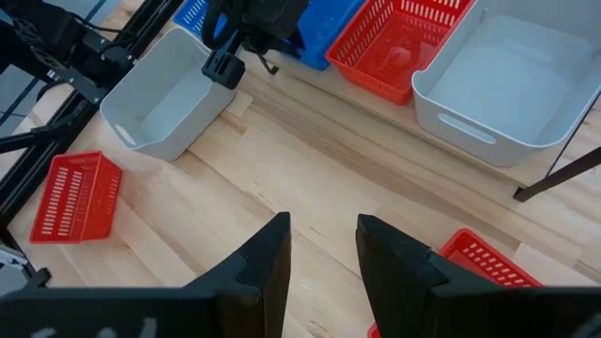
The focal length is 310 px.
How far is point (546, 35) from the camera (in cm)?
36.5
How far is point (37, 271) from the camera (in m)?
0.542
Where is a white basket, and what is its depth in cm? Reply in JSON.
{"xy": [165, 101], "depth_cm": 56.9}
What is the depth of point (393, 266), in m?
0.075
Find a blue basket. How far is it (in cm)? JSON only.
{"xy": [326, 17], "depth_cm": 47.4}
